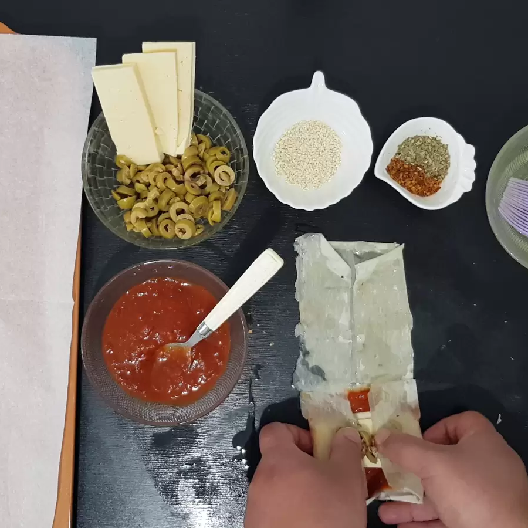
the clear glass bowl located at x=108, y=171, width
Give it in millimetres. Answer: 129 mm
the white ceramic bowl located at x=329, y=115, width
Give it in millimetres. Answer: 92 mm
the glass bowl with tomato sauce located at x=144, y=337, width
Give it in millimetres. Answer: 126 mm
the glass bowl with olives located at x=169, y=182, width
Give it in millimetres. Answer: 124 mm
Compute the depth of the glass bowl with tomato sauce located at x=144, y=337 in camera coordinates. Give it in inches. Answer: 18.9 in
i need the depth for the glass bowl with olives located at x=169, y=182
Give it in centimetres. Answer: 47.7 cm
